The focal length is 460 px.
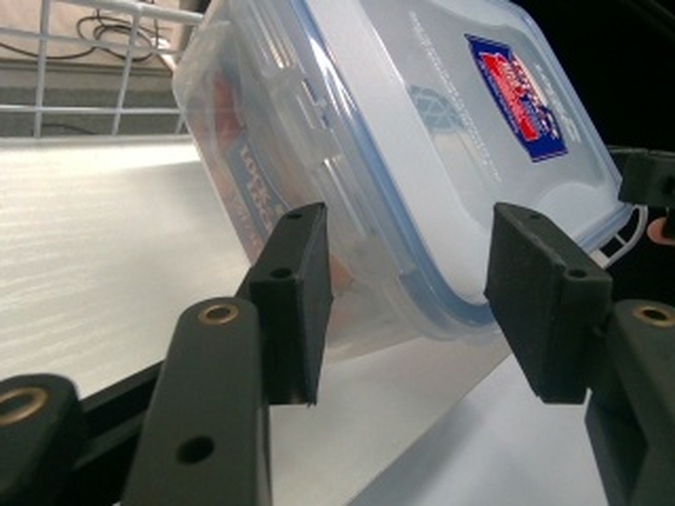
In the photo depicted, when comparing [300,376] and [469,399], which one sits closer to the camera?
[300,376]

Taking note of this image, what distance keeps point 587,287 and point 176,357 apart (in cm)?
6.4

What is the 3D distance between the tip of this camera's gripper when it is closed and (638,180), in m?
0.170

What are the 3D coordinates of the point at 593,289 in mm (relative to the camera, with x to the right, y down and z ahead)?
(42, 6, 71)

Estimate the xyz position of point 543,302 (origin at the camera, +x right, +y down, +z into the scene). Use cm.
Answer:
(3.6, 0.9, 7.7)

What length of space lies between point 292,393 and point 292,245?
2.8 cm

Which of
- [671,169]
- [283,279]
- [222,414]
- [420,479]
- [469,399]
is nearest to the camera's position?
[222,414]

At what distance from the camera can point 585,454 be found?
472 mm

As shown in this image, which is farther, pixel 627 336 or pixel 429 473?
pixel 429 473

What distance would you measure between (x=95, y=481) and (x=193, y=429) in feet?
0.065

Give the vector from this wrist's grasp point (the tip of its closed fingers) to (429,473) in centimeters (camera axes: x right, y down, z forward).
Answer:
(5.7, 18.2, 26.5)

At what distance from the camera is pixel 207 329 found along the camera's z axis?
7.3 cm

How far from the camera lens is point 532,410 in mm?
482

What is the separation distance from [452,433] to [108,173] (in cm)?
36.4

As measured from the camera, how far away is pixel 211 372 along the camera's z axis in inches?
2.56

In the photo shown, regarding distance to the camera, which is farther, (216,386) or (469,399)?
(469,399)

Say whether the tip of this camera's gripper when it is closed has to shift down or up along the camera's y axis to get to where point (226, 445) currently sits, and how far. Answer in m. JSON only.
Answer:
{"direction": "down", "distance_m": 0.020}

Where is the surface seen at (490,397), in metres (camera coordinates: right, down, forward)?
(0.161, 0.151, 0.466)

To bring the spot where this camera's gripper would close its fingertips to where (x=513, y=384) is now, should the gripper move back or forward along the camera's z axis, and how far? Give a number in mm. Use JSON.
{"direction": "forward", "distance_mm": 385}

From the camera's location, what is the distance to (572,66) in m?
1.071

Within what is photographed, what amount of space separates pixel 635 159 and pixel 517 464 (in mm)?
327

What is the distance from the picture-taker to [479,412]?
17.54 inches

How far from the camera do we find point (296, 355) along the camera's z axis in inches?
3.26

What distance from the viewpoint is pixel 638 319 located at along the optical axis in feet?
0.214

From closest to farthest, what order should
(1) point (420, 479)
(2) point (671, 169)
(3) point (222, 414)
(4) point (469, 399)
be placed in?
(3) point (222, 414), (2) point (671, 169), (1) point (420, 479), (4) point (469, 399)

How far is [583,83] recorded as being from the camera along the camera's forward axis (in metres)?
1.060
